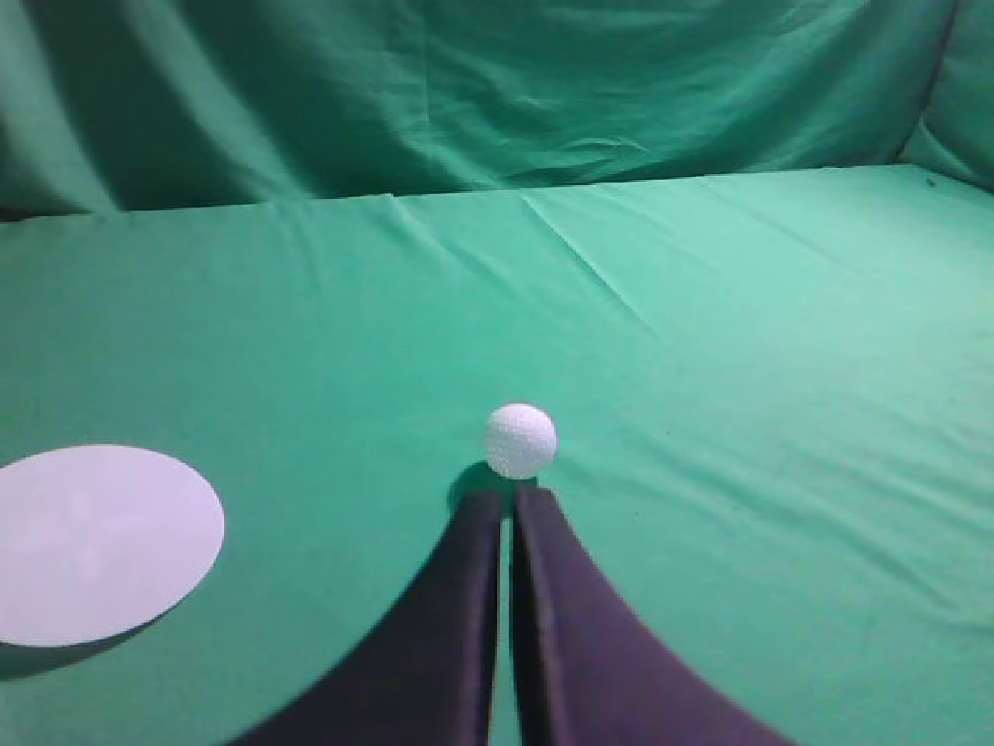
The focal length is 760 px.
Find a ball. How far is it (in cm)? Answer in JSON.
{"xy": [519, 442], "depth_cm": 39.0}
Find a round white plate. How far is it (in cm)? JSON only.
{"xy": [112, 529], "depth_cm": 35.6}
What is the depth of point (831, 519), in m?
0.401
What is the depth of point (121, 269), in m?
0.585
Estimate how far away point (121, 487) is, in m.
0.377
